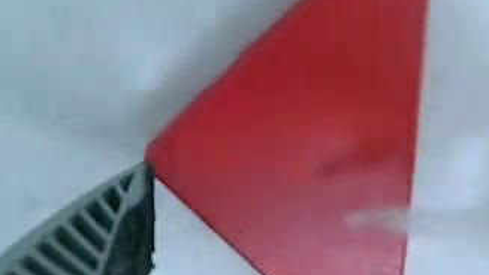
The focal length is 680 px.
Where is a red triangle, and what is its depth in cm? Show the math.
Position in the image: (325, 169)
Endpoints: (176, 116), (416, 139)
Size in pixels = sqrt((416 - 176)^2 + (139 - 116)^2) = 241 px
Real size ≈ 4.2 cm
Distance = focal length * real size / size in pixels = 680 * 4.2 / 241 = 11.9 cm
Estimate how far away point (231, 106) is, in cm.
11.6
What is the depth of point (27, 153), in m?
0.122
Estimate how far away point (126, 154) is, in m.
0.122
